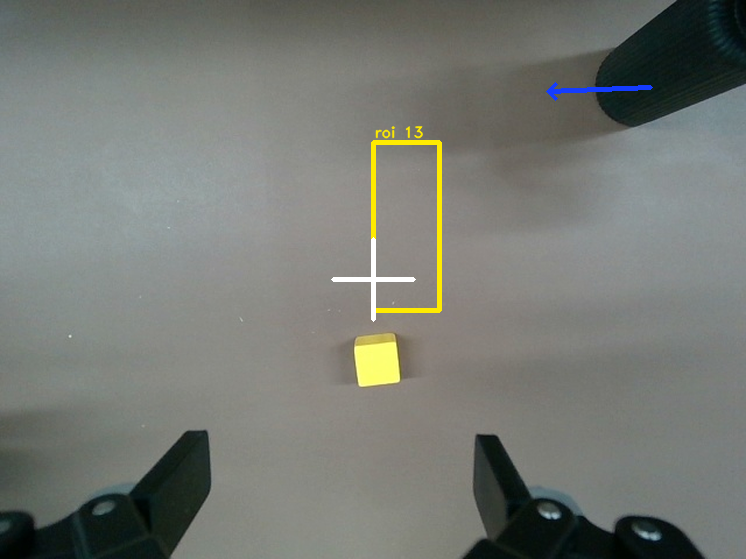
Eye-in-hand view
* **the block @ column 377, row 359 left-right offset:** right 15mm
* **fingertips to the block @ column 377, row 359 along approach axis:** 351mm
